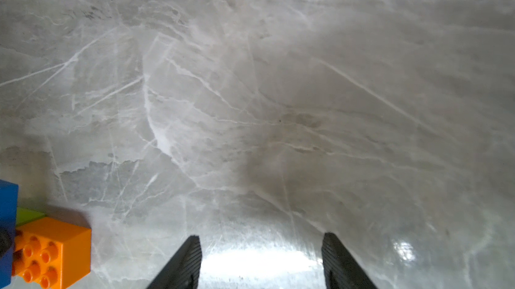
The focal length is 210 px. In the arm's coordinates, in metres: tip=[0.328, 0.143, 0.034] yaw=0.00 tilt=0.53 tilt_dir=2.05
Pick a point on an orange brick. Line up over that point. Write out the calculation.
Orange brick: at (53, 243)
Spot straight below the gripper: (269, 223)
Gap right in the picture ≈ -0.143 m
Gap up in the picture ≈ -0.021 m
Picture right, in the arm's axes = (cos(yaw), sin(yaw)) = (cos(0.00), sin(0.00)) = (1.000, 0.000)
Picture up, in the arm's axes = (-sin(yaw), cos(yaw)) = (0.000, 1.000)
Move = gap right × picture right + gap up × picture up = -0.143 × (1.000, 0.000) + (-0.021) × (0.000, 1.000) = (-0.143, -0.021) m
Goal = tip + move = (0.328, 0.143) + (-0.143, -0.021) = (0.185, 0.122) m
Distance to move = √((-0.143)² + (-0.021)²) = 0.145 m
Lined up before moving (within 0.02 m)? 0.145 ≥ 0.02, so no
